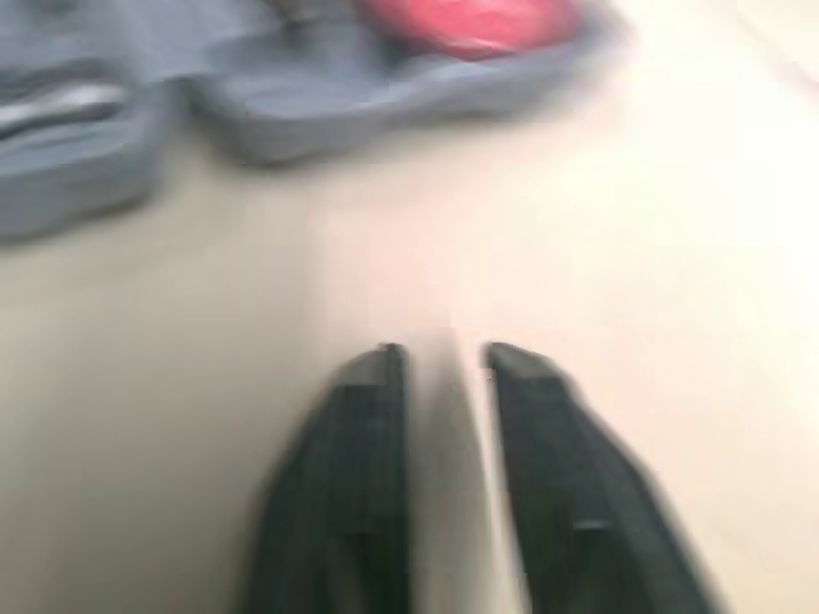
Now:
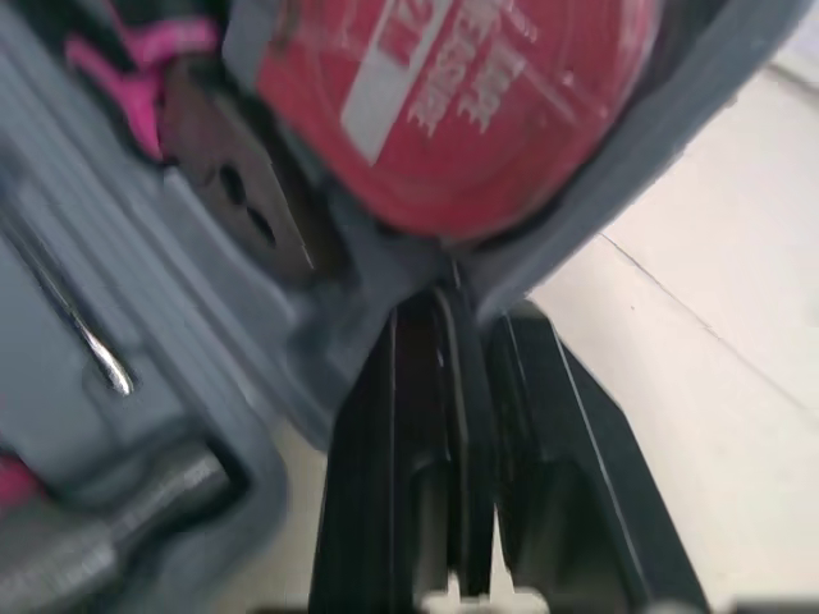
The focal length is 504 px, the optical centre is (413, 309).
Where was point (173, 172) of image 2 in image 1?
out of view
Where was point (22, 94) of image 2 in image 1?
out of view
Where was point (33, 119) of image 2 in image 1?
out of view
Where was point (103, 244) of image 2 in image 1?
out of view
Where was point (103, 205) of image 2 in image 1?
out of view
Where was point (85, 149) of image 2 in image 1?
out of view
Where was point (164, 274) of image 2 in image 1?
out of view
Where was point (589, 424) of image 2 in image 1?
on the gripper
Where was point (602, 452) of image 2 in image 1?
on the gripper
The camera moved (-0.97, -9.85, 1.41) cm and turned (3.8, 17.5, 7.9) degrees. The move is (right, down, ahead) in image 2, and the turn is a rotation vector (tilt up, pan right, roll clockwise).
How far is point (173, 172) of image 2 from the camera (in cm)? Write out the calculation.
Match in image 1: out of view, so can't triangulate
Estimated depth ≈ 10.9 cm
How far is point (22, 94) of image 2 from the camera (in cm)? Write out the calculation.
Match in image 1: out of view, so can't triangulate
Estimated depth ≈ 11.4 cm
